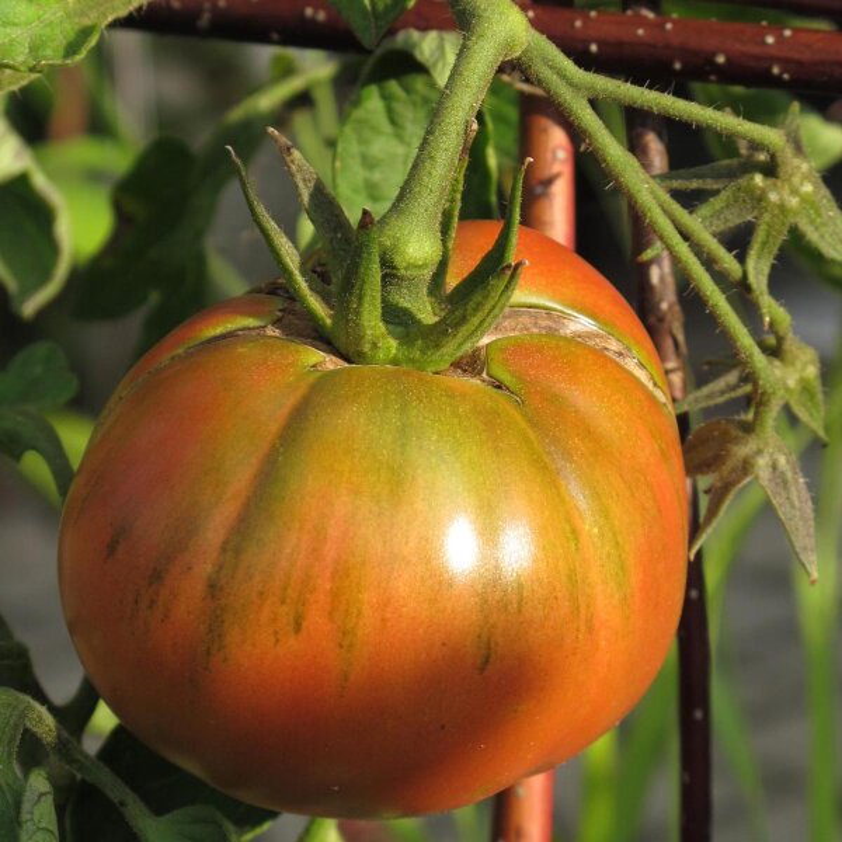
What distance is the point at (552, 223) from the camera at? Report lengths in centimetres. 42.7 centimetres
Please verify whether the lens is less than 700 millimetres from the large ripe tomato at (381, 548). yes
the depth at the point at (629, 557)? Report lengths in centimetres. 32.8 centimetres
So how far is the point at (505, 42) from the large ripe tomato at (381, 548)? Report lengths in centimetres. 8.2 centimetres
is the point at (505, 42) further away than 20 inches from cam no
